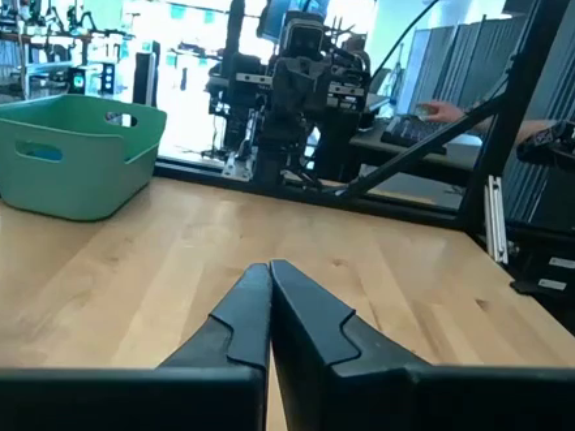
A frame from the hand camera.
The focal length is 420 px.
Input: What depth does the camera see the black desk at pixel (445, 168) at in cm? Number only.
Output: 105.5
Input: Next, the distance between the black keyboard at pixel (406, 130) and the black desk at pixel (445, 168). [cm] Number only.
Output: 19.6
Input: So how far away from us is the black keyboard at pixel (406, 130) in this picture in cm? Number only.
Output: 120.2
